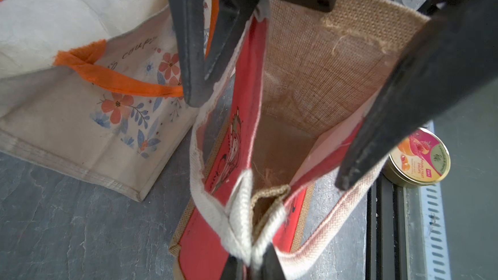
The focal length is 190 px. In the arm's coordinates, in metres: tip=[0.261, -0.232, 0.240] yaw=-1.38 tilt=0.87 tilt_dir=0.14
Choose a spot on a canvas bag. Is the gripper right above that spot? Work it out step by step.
Canvas bag: at (303, 97)
Spot straight below the gripper: (253, 248)
Error right in the image ≈ 0.069 m
Error up in the image ≈ 0.149 m
Image right, in the arm's axes = (cos(yaw), sin(yaw)) = (cos(-1.38), sin(-1.38)) = (0.190, -0.982)
Image up, in the arm's axes = (-sin(yaw), cos(yaw)) = (0.982, 0.190)
Move = error right × image right + error up × image up = 0.069 × (0.190, -0.982) + 0.149 × (0.982, 0.190) = (0.159, -0.039) m
Target = tip + move = (0.261, -0.232) + (0.159, -0.039) = (0.420, -0.271) m
Distance to move = √(0.159² + (-0.039)²) = 0.164 m
Lined up (within 0.02 m)? 0.164 ≥ 0.02, so no
